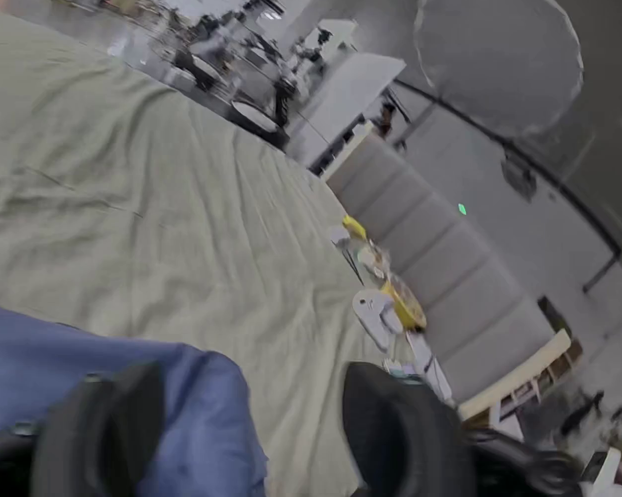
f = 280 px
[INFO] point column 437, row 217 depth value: 938 mm
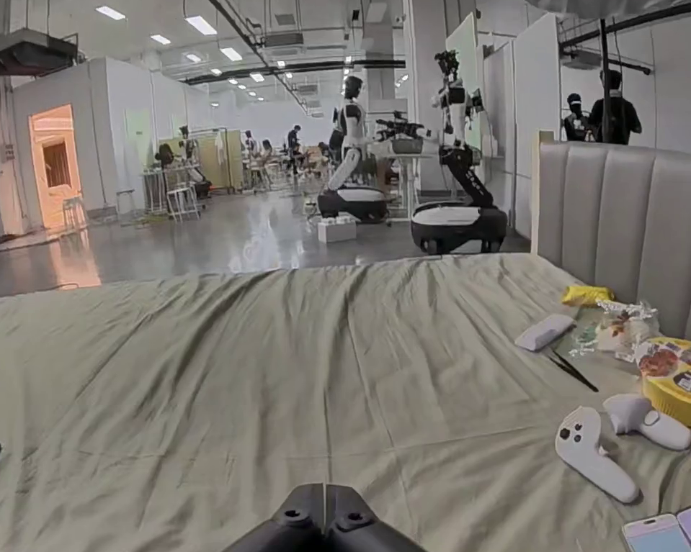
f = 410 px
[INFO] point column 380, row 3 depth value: 6383 mm
